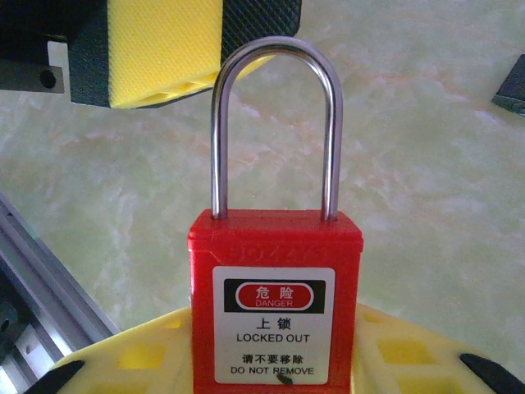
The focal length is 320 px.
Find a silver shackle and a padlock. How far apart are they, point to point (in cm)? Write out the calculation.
Silver shackle: at (268, 45), depth ≈ 7.0 cm
Padlock: at (274, 272), depth ≈ 6.9 cm
Difference across the image ≈ 5.0 cm
Depth difference = 7.0 - 6.9 = 0.1 cm
Straight-line distance = √(difference across the image² + depth difference²) = √(5.0² + 0.1²) = 5.0 cm
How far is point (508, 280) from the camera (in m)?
0.17
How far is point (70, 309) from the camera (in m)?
0.26
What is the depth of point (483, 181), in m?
0.18
